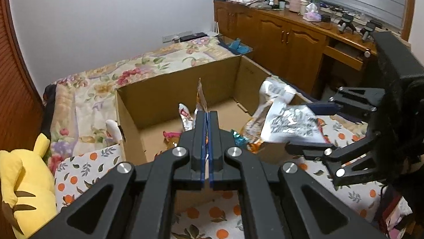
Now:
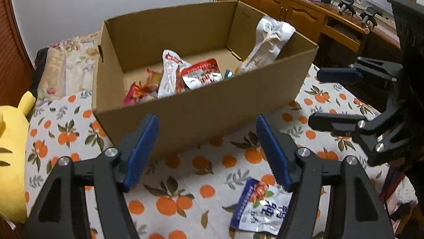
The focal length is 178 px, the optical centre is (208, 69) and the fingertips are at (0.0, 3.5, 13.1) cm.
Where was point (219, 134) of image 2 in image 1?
[229, 189]
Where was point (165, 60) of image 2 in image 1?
[181, 116]
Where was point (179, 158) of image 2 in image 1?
[198, 210]
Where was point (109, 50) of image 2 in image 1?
[125, 117]
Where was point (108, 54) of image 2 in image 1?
[125, 123]
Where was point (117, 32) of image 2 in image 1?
[130, 97]
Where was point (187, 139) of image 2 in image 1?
[203, 195]
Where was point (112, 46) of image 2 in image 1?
[126, 111]
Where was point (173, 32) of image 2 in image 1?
[183, 89]
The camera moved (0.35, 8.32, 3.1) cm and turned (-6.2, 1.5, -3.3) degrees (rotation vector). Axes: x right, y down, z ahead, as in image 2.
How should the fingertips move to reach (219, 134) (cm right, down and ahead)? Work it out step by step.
Same point in image 1: (229, 189)
Lens distortion: too large to triangulate
Depth ≈ 23.6 cm
Right of the camera ≈ 1.5 cm
Down from the camera ≈ 9.0 cm
From the fingertips = (right, down, depth) − fingertips = (1.5, 9.0, 23.6) − (0.0, 3.5, 13.1) = (1.5, 5.5, 10.5) cm
Would the fingertips close on that exact spot? no
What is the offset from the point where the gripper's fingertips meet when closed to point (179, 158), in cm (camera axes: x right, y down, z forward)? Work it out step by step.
Same point in image 1: (198, 210)
Lens distortion: too large to triangulate
Depth ≈ 21.5 cm
Right of the camera ≈ -3.8 cm
Down from the camera ≈ 11.7 cm
From the fingertips = (right, down, depth) − fingertips = (-3.8, 11.7, 21.5) − (0.0, 3.5, 13.1) = (-3.8, 8.2, 8.4) cm
Would the fingertips close on that exact spot? no
